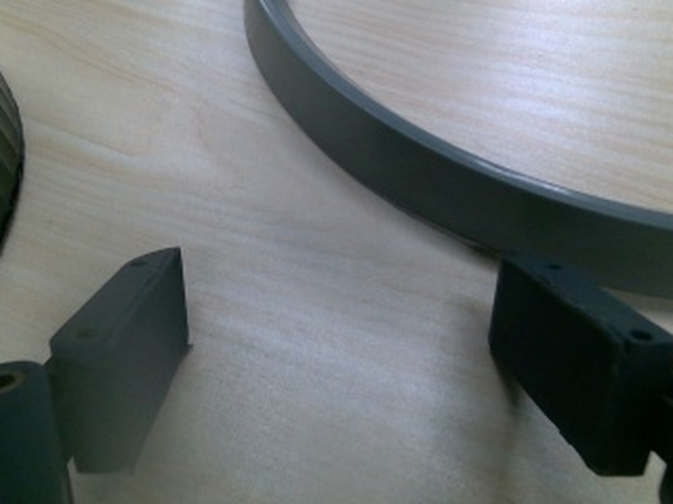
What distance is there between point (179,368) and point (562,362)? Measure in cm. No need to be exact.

About 8 centimetres.

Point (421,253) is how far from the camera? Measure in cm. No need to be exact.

About 12 centimetres.

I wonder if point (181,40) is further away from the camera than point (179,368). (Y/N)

Y.

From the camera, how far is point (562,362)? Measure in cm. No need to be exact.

About 8 centimetres.

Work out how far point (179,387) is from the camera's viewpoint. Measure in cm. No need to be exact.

About 10 centimetres.

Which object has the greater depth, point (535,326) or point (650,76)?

Point (650,76).

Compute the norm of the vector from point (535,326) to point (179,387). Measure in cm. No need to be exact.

About 7 centimetres.

